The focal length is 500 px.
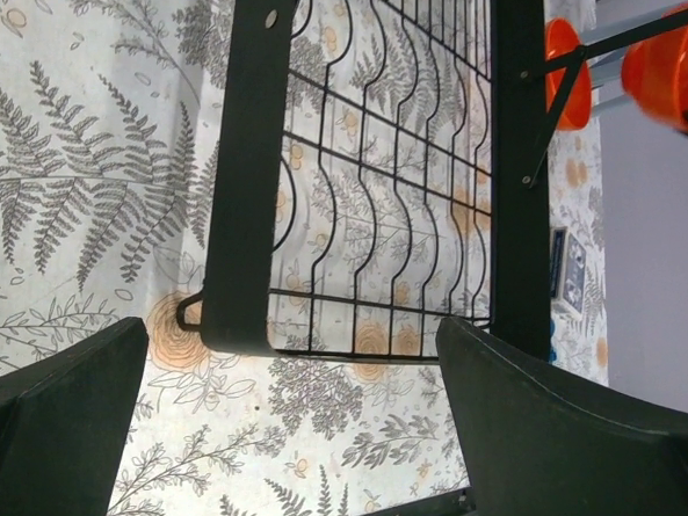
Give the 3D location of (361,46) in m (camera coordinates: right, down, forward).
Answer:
(0.012, -0.157, 0.372)

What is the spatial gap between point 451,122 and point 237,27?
25.7 centimetres

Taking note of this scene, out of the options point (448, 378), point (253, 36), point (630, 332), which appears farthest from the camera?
point (630, 332)

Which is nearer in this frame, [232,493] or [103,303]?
[103,303]

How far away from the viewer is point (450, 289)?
0.43 metres

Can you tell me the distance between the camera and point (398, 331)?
14.83 inches

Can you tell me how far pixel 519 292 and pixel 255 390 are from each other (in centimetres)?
24.3

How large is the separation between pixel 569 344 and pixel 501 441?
0.55 metres

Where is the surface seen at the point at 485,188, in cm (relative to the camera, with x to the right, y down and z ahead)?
(13.4, -6.7, 48.9)

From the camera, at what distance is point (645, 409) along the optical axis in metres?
0.08

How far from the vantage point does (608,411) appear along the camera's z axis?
0.08 m

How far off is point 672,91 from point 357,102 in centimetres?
27.4

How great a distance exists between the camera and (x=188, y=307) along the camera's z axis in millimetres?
252

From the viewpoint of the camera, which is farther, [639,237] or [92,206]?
[639,237]

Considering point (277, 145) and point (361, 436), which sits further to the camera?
point (361, 436)

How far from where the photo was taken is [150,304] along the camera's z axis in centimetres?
23.7

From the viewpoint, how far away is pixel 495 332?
427 millimetres

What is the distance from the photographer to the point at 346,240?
1.123 ft

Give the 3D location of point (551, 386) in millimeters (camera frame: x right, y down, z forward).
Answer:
(37, 23, 93)

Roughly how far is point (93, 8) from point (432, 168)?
0.28 meters

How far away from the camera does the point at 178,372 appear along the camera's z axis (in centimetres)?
24.5

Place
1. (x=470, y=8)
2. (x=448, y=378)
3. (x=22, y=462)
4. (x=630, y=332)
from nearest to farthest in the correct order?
1. (x=22, y=462)
2. (x=448, y=378)
3. (x=470, y=8)
4. (x=630, y=332)

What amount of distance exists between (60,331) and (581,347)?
601mm
